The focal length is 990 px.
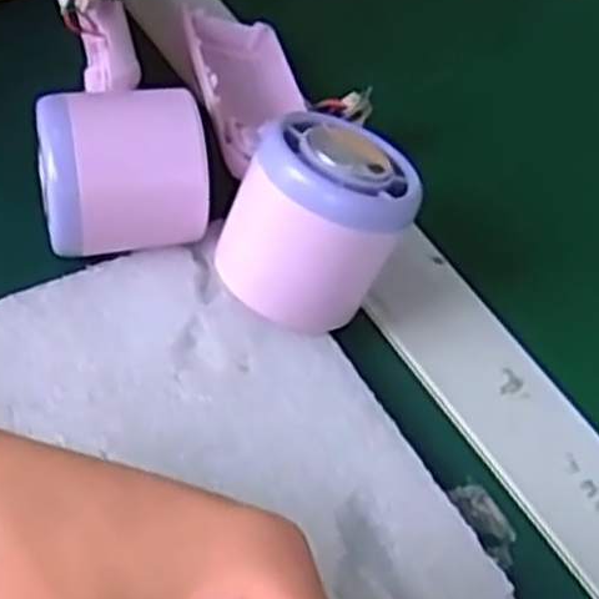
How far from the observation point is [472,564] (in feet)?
0.982

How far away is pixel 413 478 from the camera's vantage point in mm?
315

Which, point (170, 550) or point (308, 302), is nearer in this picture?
point (170, 550)

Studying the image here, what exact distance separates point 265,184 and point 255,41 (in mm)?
138

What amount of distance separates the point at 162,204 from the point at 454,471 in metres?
0.137

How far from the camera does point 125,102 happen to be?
34.7 centimetres

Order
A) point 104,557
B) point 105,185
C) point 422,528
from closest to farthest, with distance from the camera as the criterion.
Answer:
1. point 104,557
2. point 422,528
3. point 105,185

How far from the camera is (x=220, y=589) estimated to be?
0.205 metres

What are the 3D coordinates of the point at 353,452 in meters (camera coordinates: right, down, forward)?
(0.017, 0.049, 0.317)

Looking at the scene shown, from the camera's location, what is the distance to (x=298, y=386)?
0.329m

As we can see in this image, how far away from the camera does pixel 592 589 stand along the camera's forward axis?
1.025ft

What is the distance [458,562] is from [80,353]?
0.137 metres

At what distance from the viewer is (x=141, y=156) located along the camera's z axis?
0.347 metres

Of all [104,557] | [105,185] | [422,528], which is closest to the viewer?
[104,557]

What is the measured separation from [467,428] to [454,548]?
52mm

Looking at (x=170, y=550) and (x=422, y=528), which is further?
(x=422, y=528)

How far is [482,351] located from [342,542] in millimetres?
98

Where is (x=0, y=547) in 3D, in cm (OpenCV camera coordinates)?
(-6.2, 5.1, 19.9)

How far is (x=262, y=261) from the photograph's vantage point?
0.325 meters

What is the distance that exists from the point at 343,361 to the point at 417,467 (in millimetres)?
45

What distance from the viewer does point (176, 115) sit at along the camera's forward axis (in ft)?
1.138

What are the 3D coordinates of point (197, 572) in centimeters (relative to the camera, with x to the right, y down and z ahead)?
(-2.1, 5.7, 20.4)

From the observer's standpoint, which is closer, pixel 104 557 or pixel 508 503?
pixel 104 557
